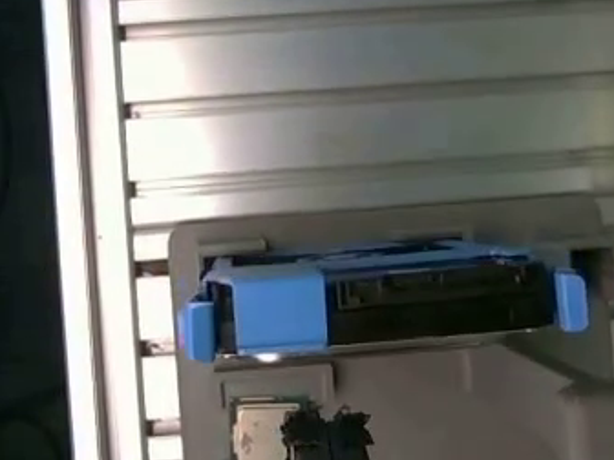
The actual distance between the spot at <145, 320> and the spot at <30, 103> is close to 0.904 m.
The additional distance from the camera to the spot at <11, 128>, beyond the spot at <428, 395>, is 0.779 m.
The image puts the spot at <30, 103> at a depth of 1.146 m.
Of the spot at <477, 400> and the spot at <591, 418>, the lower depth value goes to the spot at <591, 418>.
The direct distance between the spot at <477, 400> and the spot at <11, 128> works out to 0.991 m.
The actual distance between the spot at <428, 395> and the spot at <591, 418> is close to 0.140 m.
